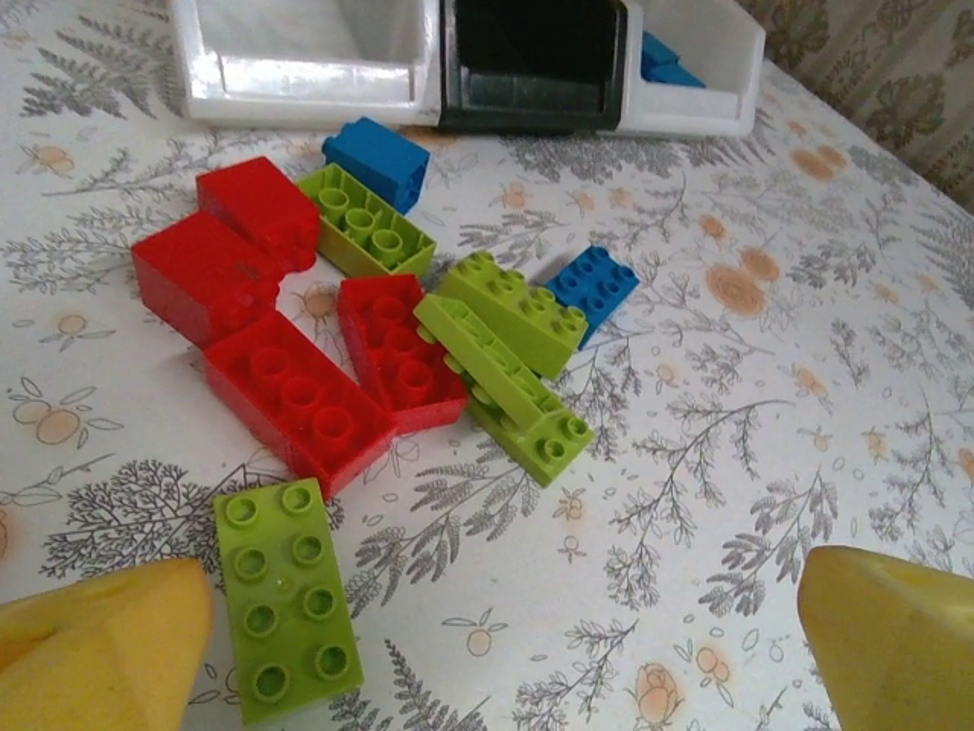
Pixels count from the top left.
Prompt: If this image were rotated a full 360 degrees, on which side of the blue lego seen at (376, 156) would the small blue brick seen at (594, 285) be, left or right?
Response: Right

Prompt: Suppose the image is a map with north at the bottom. Is the red plastic lego brick seen at (404, 373) north of the blue lego seen at (376, 156)?
Response: Yes

Prompt: Suppose the lime green lego seen at (292, 635) gets flicked horizontally so it crosses the whole picture before leaving. Does it go right or left?
Response: Right

Prompt: Which way should I push the red plastic lego brick seen at (404, 373) to get it closer to the small blue brick seen at (594, 285): right or left, from the camera's view?
Response: Right

Prompt: Were the photo reflected across its vertical midline, where would the lime green lego seen at (292, 635) end up, left or right?
Response: Right

